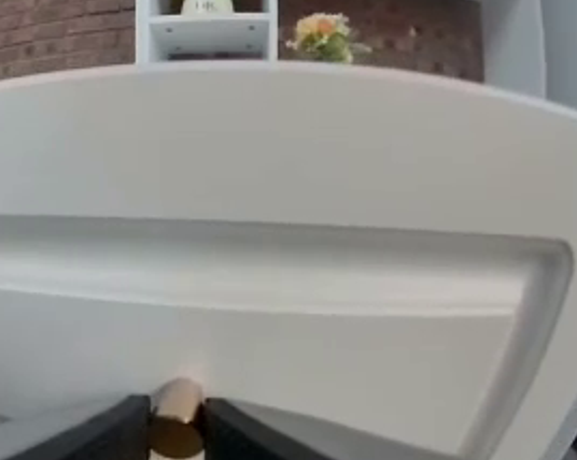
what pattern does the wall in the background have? brick pattern
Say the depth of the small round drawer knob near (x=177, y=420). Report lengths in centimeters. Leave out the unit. 8.7
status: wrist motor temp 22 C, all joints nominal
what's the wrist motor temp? 22 C
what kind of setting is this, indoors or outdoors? indoors
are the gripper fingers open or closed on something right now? closed on something
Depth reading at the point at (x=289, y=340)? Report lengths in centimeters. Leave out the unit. 10.0
